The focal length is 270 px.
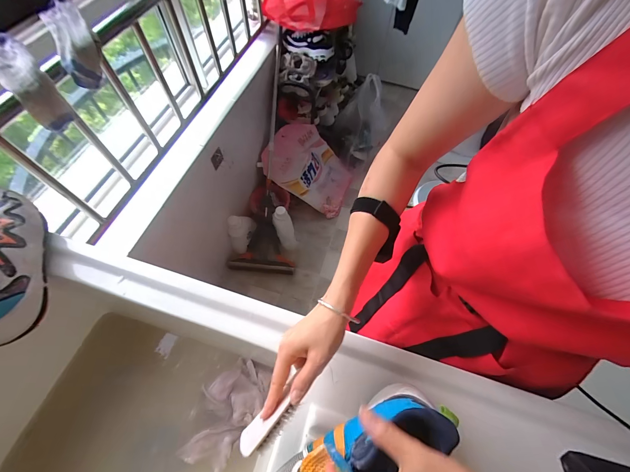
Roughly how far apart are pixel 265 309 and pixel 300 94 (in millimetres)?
1134

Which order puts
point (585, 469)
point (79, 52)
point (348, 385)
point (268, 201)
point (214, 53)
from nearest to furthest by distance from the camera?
point (585, 469)
point (348, 385)
point (79, 52)
point (214, 53)
point (268, 201)

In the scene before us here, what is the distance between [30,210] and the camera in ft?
1.444

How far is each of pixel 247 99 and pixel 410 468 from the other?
1.335 metres

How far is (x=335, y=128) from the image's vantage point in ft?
5.134

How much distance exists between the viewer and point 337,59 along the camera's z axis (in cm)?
132.3

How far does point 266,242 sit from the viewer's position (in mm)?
1455

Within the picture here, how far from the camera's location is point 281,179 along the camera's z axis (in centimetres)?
149.1

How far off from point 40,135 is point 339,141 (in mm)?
1283

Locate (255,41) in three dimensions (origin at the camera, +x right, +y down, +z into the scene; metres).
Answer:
(-0.233, -0.761, 1.060)

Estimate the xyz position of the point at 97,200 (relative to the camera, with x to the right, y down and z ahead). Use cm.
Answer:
(-55.0, -8.9, 68.5)

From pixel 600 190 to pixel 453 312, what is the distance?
23.3 centimetres

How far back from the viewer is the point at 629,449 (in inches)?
13.75

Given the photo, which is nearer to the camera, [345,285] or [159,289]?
[345,285]

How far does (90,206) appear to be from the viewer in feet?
2.197

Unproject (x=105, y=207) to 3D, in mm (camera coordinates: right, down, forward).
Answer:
(-542, -75, 699)

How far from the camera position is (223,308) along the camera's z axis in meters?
0.415

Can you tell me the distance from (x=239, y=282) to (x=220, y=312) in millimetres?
1086

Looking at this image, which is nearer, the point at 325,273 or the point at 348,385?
the point at 348,385

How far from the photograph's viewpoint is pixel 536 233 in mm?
168

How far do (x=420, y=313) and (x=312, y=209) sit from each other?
121.9 centimetres

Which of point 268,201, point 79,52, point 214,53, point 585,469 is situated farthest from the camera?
point 268,201
